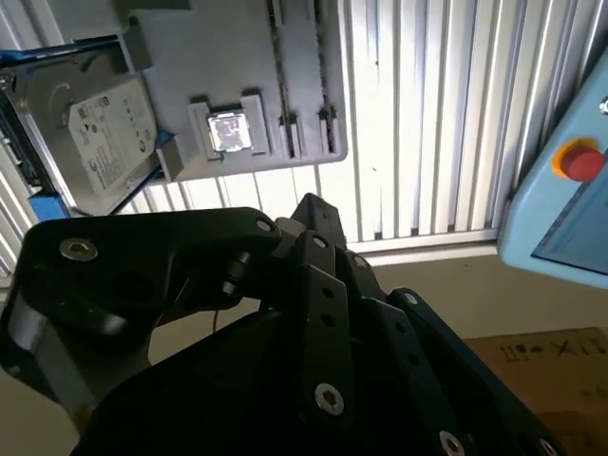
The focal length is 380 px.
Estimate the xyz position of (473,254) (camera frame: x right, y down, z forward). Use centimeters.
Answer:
(19.3, 3.0, 42.3)

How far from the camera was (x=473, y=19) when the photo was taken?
306mm

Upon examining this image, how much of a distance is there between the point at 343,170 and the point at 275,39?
0.445 feet

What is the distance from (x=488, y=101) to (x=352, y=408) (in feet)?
1.154

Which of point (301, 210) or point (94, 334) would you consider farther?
point (301, 210)

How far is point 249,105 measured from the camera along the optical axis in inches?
12.91

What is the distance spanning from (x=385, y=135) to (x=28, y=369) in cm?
33.4

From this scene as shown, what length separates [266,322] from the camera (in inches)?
3.32

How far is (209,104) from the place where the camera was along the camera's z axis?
335mm

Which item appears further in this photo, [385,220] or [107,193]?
[385,220]

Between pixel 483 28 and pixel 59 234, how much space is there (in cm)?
35.0

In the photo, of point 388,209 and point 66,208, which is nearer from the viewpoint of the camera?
point 66,208

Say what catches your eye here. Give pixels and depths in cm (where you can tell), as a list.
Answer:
- square processor chip [229, 131]: 33.6 cm
- grey parts holder [238, 66]: 31.8 cm
- cardboard box [541, 365]
- red button [579, 161]: 31.5 cm

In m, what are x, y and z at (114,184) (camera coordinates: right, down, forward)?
(-0.136, -0.031, 0.268)

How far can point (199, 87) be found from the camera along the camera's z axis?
0.327 metres

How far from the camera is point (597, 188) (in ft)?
1.152

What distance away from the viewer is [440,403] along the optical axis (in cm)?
7.2

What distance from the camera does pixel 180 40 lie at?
1.012 feet
